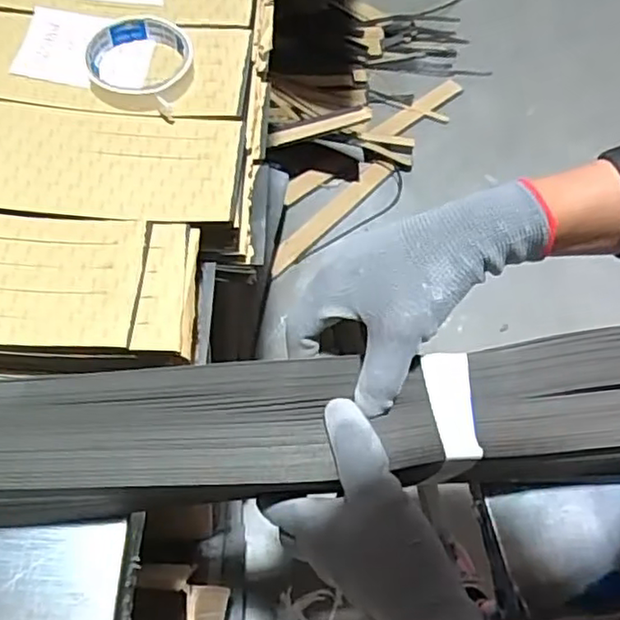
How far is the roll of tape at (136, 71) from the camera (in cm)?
51.8
